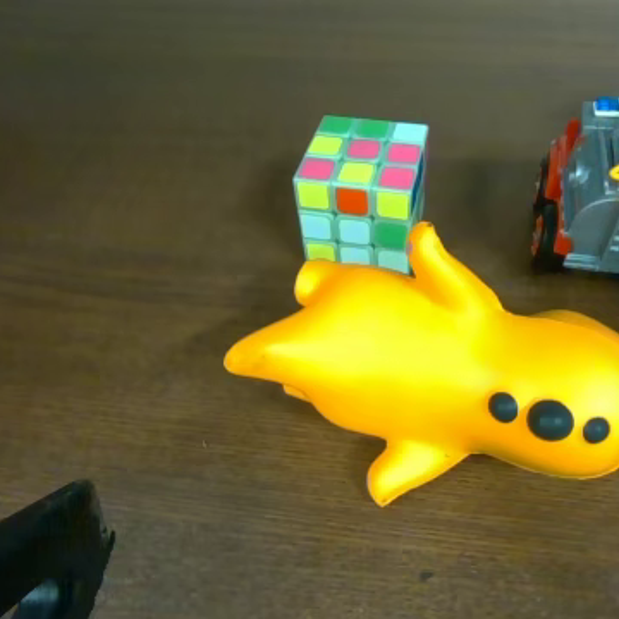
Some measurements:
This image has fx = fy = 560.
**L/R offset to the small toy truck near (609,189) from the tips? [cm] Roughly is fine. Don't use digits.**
Right by ten centimetres

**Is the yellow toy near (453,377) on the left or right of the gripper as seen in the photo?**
Right

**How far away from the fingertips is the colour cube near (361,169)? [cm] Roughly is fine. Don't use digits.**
Nineteen centimetres

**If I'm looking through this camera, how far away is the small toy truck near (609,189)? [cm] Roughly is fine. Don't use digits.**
Twenty-three centimetres

